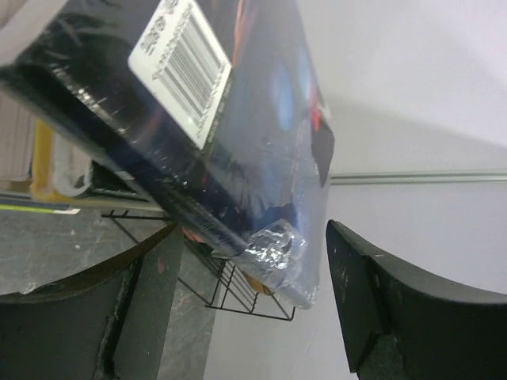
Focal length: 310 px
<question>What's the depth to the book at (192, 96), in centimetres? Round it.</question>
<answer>9 cm</answer>
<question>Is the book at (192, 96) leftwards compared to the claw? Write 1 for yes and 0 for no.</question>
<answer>1</answer>
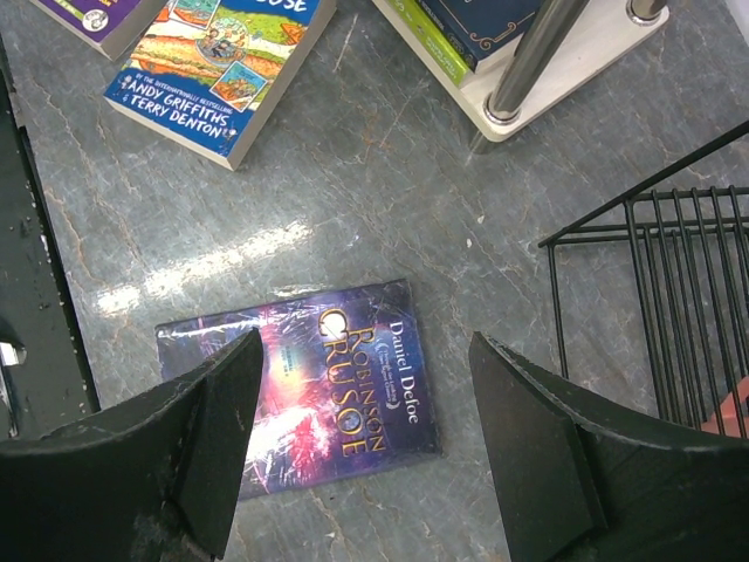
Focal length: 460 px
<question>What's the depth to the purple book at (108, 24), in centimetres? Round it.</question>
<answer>42 cm</answer>
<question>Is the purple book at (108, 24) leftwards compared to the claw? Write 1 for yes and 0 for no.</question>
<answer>1</answer>
